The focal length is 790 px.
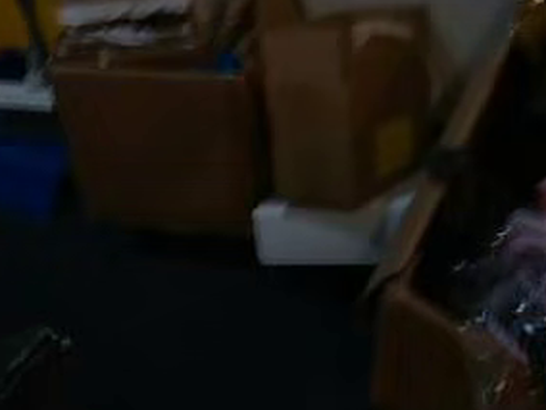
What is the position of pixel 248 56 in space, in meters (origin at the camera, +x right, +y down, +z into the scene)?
(-0.030, -0.181, 0.976)

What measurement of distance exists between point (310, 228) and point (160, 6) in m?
0.328

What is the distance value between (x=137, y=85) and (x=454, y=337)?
21.46 inches

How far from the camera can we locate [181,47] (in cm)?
95.8

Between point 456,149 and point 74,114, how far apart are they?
53.7 cm

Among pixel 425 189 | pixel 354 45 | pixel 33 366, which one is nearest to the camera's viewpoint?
pixel 33 366

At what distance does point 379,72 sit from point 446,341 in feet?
1.346

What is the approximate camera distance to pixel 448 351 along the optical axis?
635 mm

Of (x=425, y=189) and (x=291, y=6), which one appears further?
(x=291, y=6)

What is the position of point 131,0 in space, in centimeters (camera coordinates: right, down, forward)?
(-17.2, -24.6, 96.2)

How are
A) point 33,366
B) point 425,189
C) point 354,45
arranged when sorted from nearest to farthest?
1. point 33,366
2. point 425,189
3. point 354,45

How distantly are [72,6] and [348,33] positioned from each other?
0.347 metres

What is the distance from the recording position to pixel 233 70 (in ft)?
3.164

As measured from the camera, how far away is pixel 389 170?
0.988 meters

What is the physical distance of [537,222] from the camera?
650 millimetres

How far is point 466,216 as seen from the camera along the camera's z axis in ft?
2.344

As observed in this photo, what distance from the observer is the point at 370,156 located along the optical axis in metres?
0.966

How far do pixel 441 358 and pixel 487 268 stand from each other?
83 mm

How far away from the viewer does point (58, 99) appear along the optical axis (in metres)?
1.036

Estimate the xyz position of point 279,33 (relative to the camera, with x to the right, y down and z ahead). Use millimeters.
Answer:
(7, -203, 949)

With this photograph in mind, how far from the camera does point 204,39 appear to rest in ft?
3.143

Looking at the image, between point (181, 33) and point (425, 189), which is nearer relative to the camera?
point (425, 189)
